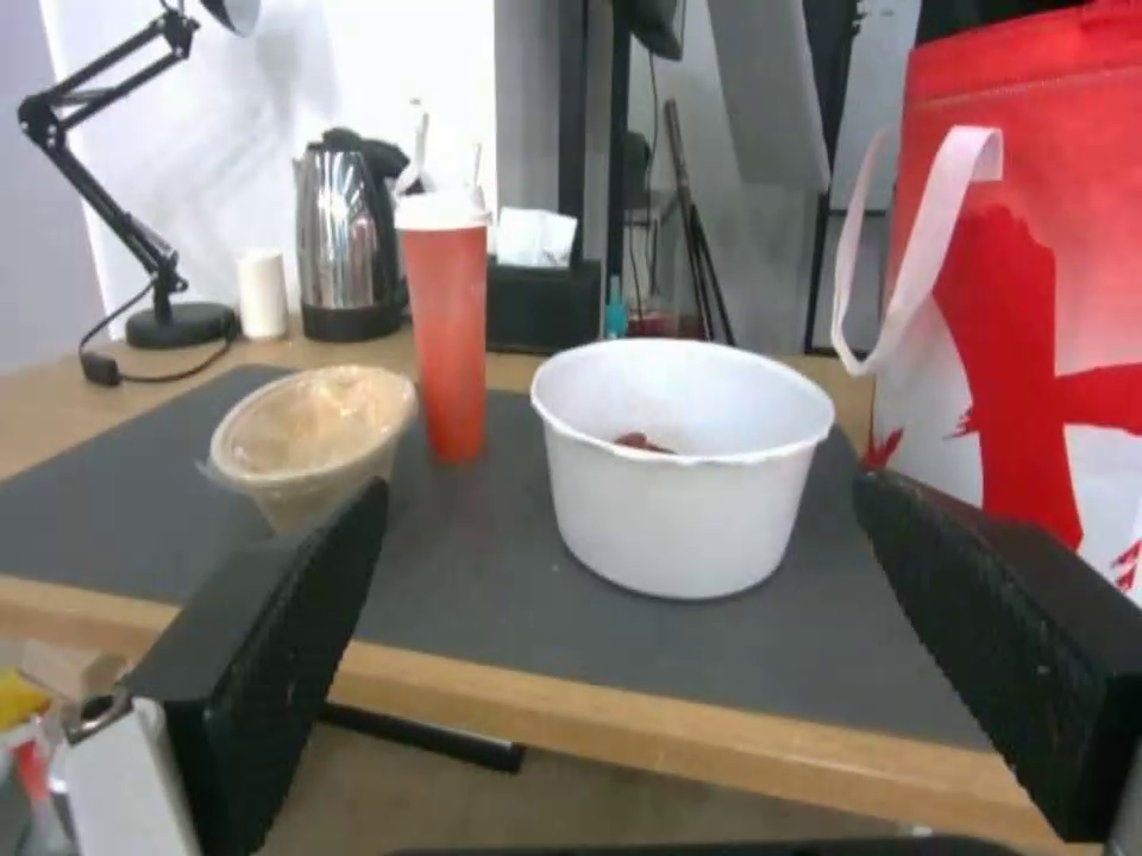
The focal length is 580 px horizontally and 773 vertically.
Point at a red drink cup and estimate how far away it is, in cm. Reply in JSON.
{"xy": [446, 321], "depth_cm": 52.7}
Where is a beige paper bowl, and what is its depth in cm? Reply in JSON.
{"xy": [313, 433], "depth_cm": 53.0}
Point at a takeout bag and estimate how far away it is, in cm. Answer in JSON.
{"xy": [1035, 299], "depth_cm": 32.0}
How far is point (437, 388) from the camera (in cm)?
54.9
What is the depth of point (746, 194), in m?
3.24
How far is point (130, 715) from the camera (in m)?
0.06
